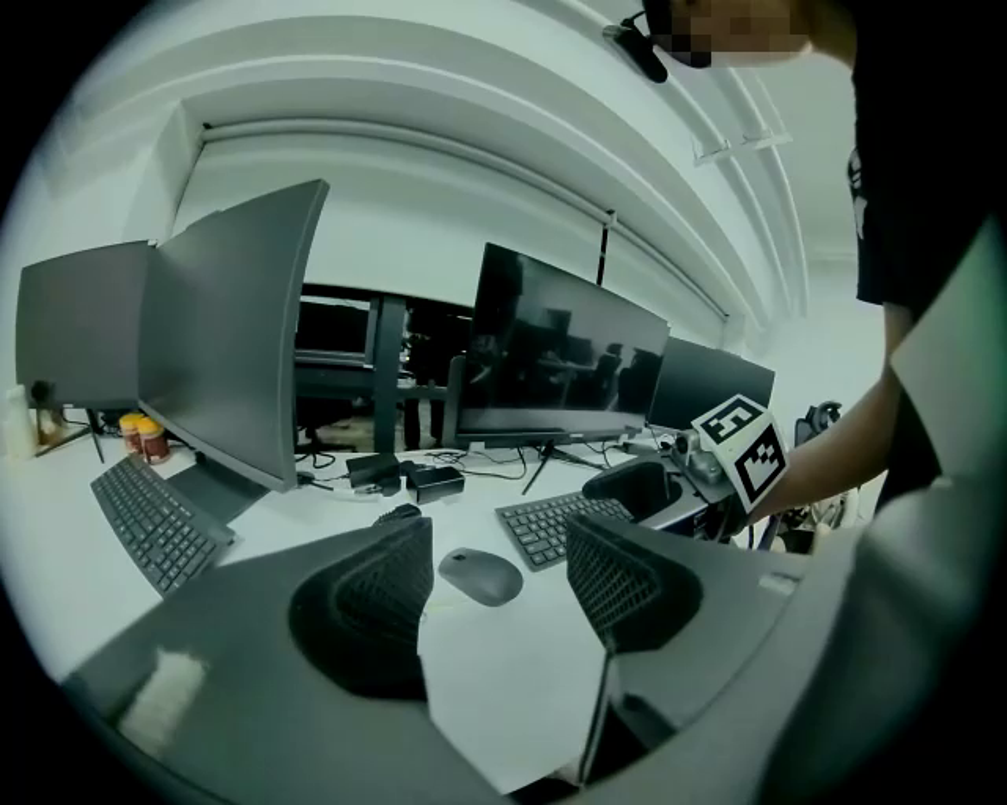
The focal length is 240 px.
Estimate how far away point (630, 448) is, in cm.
79.9
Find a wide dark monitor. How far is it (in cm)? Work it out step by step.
Position in the image: (564, 359)
Edges: (550, 439), (578, 278)
Apparent span = sqrt((578 - 550)^2 + (439 - 278)^2) = 163 px
Actual span: about 36.2 cm
Distance from the camera = focal length * actual span / apparent span = 240 * 36.2 / 163 = 53.3 cm
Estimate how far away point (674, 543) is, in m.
0.052
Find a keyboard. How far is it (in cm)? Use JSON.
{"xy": [537, 527], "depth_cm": 36.7}
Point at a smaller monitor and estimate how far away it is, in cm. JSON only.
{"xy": [700, 378], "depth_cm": 68.2}
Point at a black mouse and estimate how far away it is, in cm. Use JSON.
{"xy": [480, 574], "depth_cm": 25.8}
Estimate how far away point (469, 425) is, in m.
0.450
